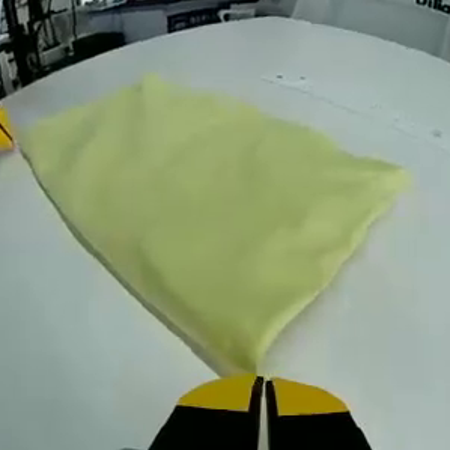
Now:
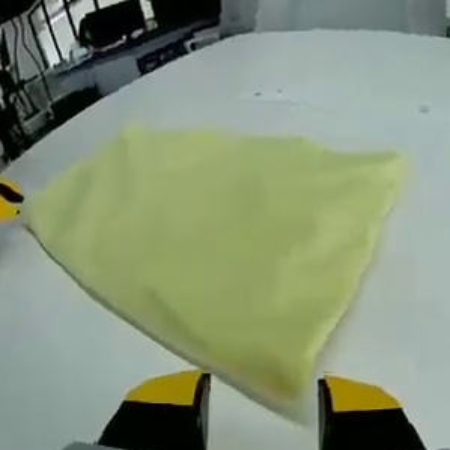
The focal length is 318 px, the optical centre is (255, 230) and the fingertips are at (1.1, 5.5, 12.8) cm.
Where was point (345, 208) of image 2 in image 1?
[337, 206]
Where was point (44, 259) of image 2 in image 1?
[35, 190]
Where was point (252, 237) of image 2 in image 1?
[243, 211]
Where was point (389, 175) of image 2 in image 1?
[388, 185]
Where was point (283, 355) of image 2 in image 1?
[247, 328]
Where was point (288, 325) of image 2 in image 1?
[259, 302]
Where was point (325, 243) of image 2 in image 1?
[311, 234]
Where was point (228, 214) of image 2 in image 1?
[225, 184]
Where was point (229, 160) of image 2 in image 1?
[238, 133]
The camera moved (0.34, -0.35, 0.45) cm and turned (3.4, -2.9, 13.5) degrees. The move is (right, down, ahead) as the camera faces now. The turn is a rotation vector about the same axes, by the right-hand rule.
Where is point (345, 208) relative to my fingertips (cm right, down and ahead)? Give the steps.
In image 1: (337, 206)
Lens distortion: small
With the camera's turn undone = (337, 206) rotated by (-3.4, 2.9, -13.5) degrees = (348, 204)
Disparity in y = 204 − 208 = -4 px, too small to triangulate
Estimated depth ≈ 20.9 cm
Right of the camera ≈ 6.1 cm
Down from the camera ≈ -1.5 cm
Offset = (right, down, depth) − fingertips = (6.1, -1.5, 20.9) − (1.1, 5.5, 12.8) = (5.0, -7.0, 8.1) cm
Between the fingers? no
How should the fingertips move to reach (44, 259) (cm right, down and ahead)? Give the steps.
In image 1: (35, 190)
Lens distortion: too large to triangulate
Estimated depth ≈ 24.7 cm
Right of the camera ≈ -19.5 cm
Down from the camera ≈ 2.7 cm
Offset = (right, down, depth) − fingertips = (-19.5, 2.7, 24.7) − (1.1, 5.5, 12.8) = (-20.6, -2.8, 11.9) cm
Between the fingers? no
